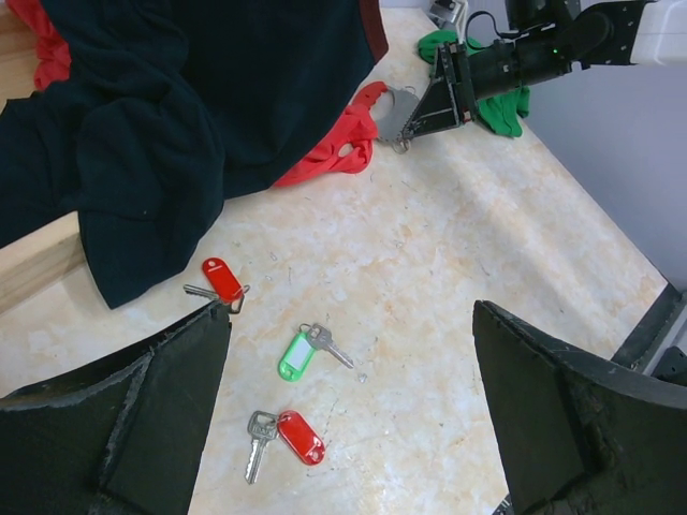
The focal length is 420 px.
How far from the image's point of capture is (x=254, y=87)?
0.35 m

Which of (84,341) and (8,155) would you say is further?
(8,155)

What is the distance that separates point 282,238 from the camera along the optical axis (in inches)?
17.13

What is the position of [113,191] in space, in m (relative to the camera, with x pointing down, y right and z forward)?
(-0.050, -0.177, 0.312)

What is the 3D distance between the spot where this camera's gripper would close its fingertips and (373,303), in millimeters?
292

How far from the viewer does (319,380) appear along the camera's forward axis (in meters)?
0.37

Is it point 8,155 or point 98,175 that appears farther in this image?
point 8,155

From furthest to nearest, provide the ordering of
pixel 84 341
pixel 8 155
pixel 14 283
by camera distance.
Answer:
pixel 8 155
pixel 84 341
pixel 14 283

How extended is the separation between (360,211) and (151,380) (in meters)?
0.42

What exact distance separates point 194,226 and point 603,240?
2.112 feet

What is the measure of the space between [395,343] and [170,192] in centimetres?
25.2

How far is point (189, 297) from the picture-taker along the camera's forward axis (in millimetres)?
365

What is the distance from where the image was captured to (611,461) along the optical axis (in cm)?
6.9

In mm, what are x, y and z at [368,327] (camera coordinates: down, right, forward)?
(70, 20, 421)

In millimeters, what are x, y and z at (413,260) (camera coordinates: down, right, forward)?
(2, 76, 493)

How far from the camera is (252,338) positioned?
369 millimetres

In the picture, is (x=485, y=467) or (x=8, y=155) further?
(x=485, y=467)

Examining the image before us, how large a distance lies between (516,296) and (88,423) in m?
0.53

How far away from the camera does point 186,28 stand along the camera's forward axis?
337mm

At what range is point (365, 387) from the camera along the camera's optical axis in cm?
38.7

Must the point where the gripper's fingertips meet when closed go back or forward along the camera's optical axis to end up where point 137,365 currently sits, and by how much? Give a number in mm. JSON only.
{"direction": "back", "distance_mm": 59}

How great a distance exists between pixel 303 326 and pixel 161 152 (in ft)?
0.63

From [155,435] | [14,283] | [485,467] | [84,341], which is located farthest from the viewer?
[485,467]

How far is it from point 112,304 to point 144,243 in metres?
0.05

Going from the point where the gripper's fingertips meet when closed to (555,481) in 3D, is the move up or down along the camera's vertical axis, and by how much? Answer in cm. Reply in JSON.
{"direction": "down", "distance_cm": 2.9}

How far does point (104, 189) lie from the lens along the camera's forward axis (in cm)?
31.2

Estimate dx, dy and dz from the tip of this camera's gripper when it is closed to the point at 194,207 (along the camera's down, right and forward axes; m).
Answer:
(-0.059, -0.122, 0.179)
